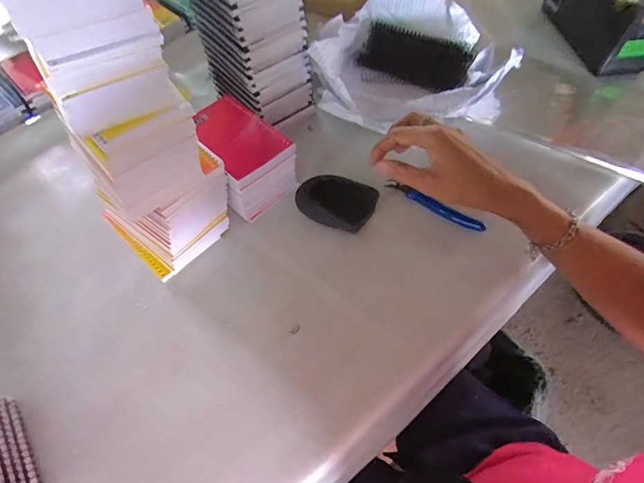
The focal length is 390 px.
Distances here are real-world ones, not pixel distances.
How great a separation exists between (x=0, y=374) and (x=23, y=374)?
21mm

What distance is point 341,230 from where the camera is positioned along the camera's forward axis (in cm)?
44.1

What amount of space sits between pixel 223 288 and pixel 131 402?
134mm

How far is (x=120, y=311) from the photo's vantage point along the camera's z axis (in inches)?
16.42

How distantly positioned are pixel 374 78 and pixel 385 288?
33.7 cm

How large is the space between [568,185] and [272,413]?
0.429 meters

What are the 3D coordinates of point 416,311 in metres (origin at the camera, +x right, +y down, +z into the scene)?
(0.098, 0.072, 0.407)

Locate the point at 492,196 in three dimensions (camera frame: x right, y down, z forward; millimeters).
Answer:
(151, -40, 347)

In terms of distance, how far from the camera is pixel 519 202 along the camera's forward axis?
338 mm

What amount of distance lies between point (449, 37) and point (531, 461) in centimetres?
59.0

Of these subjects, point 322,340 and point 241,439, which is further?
point 322,340

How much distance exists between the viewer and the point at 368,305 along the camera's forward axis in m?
0.409

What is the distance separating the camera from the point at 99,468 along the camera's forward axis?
0.336m

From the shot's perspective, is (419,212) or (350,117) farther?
(350,117)

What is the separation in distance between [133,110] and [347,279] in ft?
0.829

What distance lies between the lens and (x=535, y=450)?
0.432 meters

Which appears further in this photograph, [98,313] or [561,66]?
[561,66]

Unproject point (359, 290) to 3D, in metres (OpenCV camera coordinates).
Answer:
(0.040, 0.052, 0.416)

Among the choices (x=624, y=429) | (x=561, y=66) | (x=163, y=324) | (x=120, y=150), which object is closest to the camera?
(x=120, y=150)

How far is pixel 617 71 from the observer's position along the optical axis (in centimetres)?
53.6

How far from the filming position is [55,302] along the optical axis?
1.402 ft

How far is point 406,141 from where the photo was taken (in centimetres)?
38.2

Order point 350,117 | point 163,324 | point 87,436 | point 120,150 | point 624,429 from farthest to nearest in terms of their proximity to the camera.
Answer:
point 624,429, point 350,117, point 163,324, point 87,436, point 120,150
